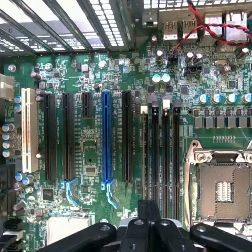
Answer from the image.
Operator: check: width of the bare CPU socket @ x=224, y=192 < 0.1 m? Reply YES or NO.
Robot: YES
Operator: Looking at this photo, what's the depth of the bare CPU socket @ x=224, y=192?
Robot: around 20.4 cm
